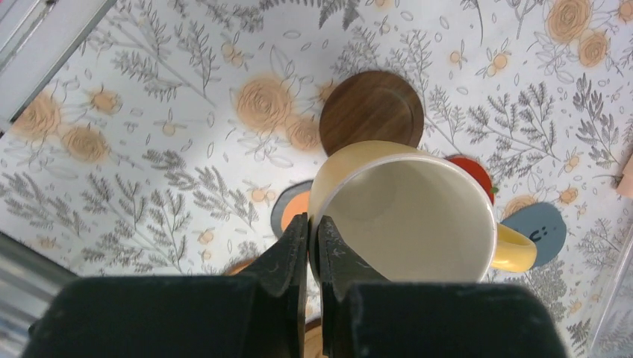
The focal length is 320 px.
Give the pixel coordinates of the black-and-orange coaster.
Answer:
[293, 210]

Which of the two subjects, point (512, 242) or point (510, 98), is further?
point (510, 98)

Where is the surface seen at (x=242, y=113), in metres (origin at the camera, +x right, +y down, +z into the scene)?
(-0.060, -0.055, 0.256)

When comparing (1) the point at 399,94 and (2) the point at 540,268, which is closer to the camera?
(1) the point at 399,94

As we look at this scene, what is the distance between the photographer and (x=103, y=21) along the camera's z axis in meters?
0.220

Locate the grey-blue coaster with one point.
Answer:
(534, 232)

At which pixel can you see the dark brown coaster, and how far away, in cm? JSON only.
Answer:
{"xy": [372, 112], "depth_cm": 26.5}

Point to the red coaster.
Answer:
(475,173)

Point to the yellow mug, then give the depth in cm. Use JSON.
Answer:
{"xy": [407, 217], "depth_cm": 19.1}

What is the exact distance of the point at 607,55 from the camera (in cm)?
28.4

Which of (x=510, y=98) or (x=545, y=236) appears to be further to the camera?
(x=545, y=236)

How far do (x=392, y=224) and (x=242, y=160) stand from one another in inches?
5.40

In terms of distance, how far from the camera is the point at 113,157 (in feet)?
0.830

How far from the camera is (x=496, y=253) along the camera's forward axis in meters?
0.148

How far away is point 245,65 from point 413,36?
0.441 ft

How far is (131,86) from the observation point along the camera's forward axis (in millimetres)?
237

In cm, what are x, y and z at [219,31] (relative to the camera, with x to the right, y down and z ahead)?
(-7.2, -11.0, 23.3)

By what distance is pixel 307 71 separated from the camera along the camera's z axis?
252 millimetres

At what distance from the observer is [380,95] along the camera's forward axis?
0.261m

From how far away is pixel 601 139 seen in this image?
0.314 m

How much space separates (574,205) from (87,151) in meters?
0.465

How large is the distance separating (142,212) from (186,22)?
6.23 inches
